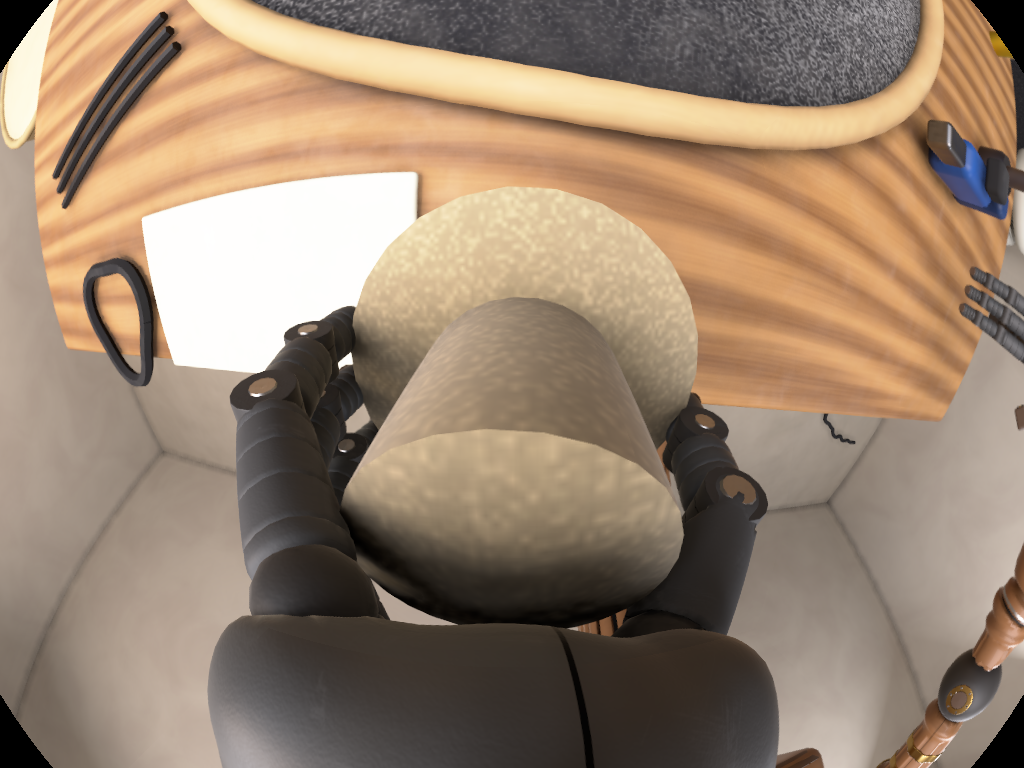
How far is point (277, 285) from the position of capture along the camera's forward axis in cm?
28.3

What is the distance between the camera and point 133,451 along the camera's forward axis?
1.233 metres

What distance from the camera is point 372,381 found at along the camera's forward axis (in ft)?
0.388

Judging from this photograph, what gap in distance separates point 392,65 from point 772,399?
0.493 metres

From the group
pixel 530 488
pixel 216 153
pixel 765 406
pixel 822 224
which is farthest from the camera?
pixel 765 406

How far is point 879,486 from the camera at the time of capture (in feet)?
4.050

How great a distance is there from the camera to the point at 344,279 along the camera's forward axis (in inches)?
11.14

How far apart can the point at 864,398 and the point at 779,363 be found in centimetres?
22.7

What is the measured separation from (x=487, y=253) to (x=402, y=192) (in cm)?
20.6

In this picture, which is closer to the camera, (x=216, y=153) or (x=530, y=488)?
(x=530, y=488)

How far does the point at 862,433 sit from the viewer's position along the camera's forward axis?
1.340 meters

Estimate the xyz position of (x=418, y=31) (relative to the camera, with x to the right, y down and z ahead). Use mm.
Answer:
(-70, -262, 170)

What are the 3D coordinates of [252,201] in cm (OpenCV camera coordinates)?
(-23.5, -16.5, 23.8)

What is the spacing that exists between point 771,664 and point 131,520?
312.4 centimetres

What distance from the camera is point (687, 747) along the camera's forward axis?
1.9cm

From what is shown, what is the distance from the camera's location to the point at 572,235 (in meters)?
0.091

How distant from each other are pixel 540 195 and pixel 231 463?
210.5cm

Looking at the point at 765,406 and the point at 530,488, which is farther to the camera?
the point at 765,406

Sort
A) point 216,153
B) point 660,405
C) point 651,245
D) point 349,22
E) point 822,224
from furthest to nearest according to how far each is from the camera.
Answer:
point 822,224
point 216,153
point 349,22
point 660,405
point 651,245

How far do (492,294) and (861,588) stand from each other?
2.448 metres

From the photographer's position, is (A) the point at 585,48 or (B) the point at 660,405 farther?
(A) the point at 585,48

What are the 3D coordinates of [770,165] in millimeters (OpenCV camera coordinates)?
(231, -195, 222)

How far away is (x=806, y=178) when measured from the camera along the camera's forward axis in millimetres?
221
